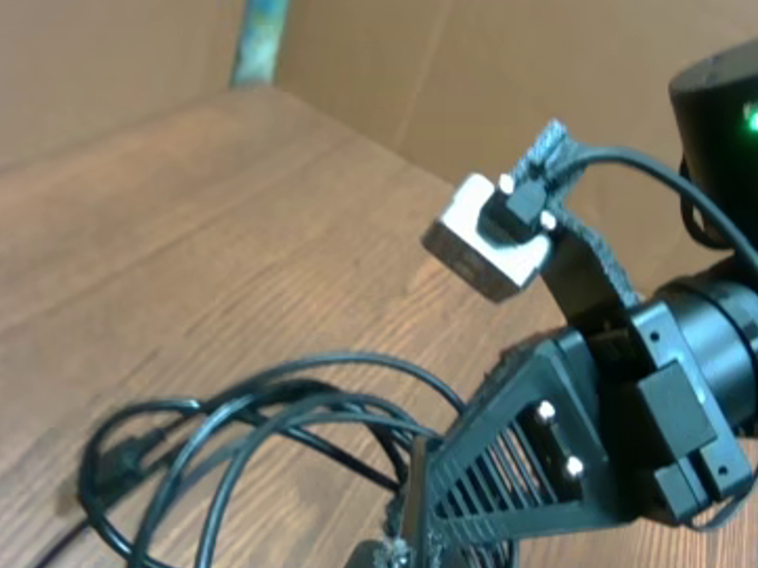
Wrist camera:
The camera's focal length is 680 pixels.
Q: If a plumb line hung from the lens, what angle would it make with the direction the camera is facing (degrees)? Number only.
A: 53
